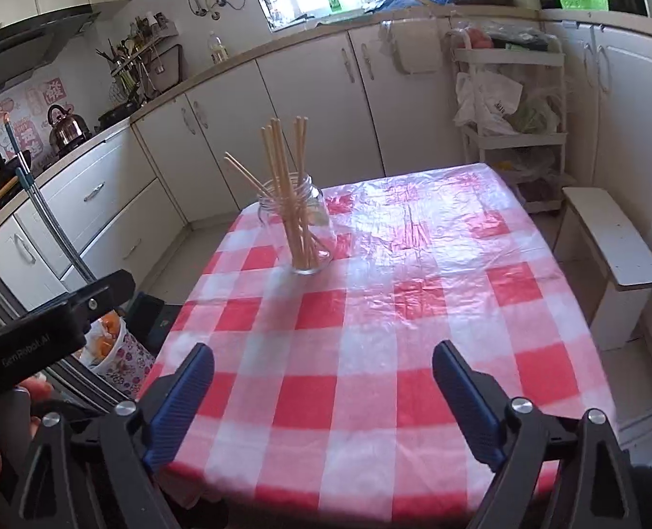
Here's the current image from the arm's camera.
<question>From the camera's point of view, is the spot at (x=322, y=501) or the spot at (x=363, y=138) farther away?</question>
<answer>The spot at (x=363, y=138).</answer>
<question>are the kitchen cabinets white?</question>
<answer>yes, the cabinets are white.</answer>
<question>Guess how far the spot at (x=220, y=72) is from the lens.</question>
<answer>95.6 cm.</answer>
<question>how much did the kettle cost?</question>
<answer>i can't tell what the kettle cost from a photo.</answer>
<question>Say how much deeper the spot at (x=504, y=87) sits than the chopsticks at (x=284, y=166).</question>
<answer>29.5 cm.</answer>
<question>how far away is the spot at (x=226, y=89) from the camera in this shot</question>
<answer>100.9 cm.</answer>
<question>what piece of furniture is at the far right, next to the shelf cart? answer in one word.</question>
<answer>stool</answer>
